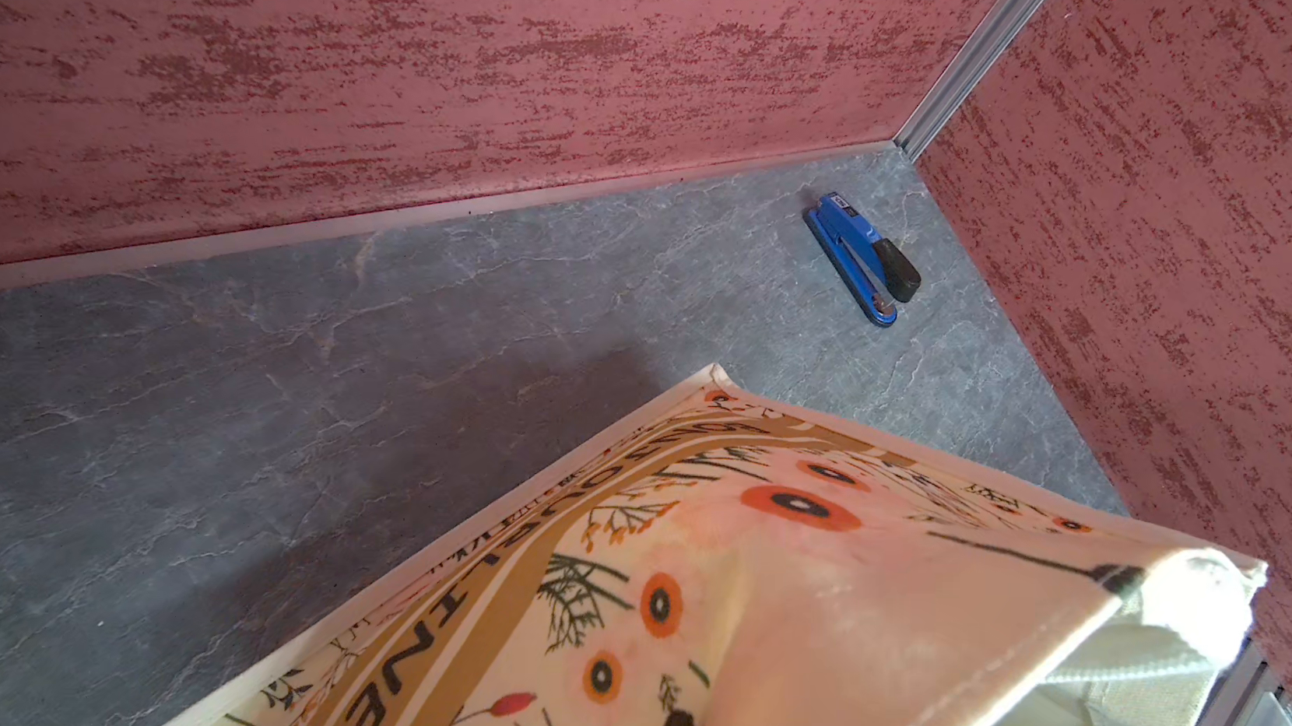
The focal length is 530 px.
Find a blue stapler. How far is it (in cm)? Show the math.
Pixel: (879, 275)
Opposite edges: (820, 198), (897, 300)
Size in pixels = sqrt((897 - 820)^2 + (300 - 198)^2) = 128 px
True size ≈ 14.0 cm
Depth = focal length * true size / size in pixels = 530 * 14.0 / 128 = 58.0 cm
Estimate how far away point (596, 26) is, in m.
0.401
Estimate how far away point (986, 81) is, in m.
0.682
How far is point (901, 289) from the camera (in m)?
0.562
